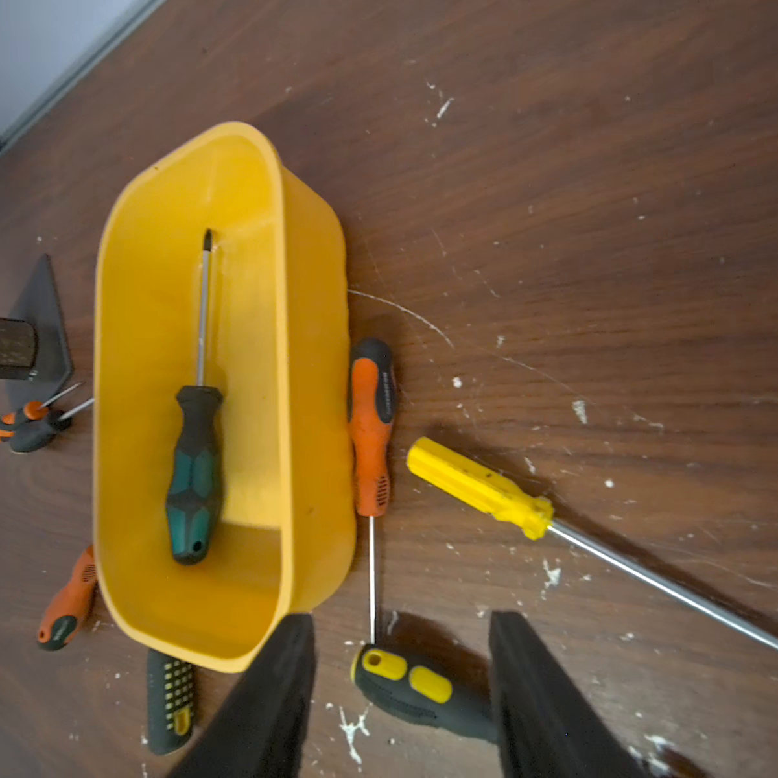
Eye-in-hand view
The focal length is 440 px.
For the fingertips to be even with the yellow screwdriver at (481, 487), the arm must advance 9.3 cm.
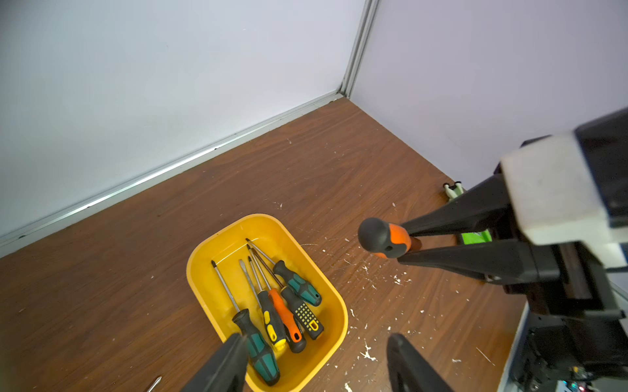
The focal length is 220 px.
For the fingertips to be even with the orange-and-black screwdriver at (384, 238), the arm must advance 5.7 cm.
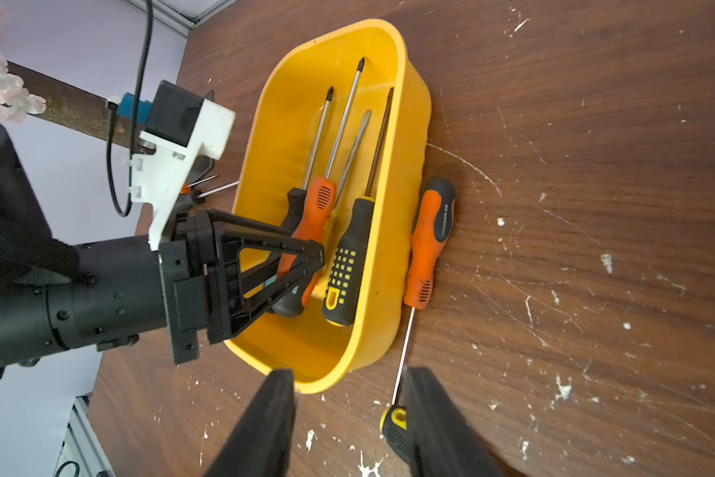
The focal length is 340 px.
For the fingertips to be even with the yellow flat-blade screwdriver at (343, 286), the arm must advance 13.9 cm.
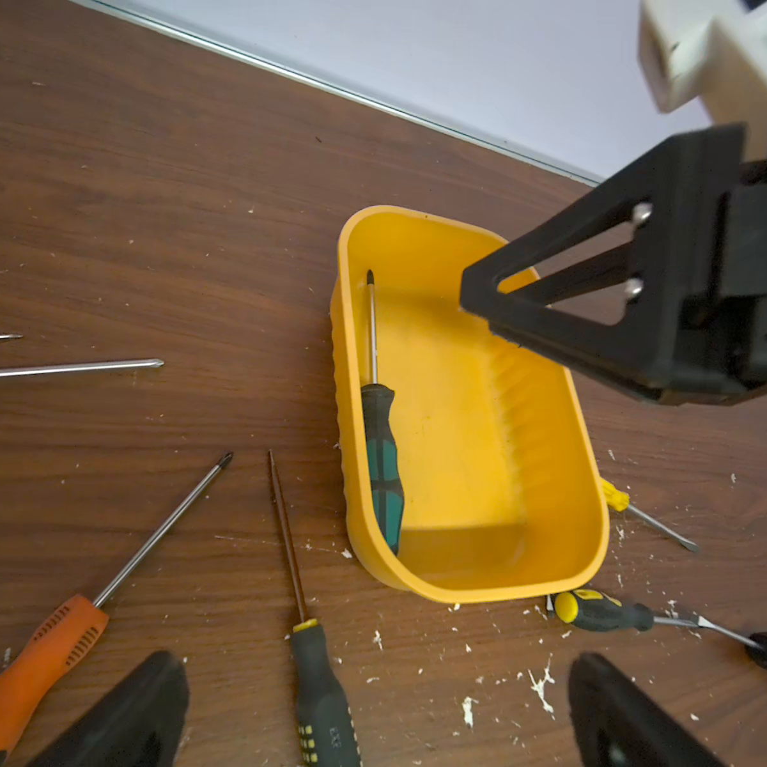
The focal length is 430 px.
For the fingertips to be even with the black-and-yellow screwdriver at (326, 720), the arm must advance 6.2 cm.
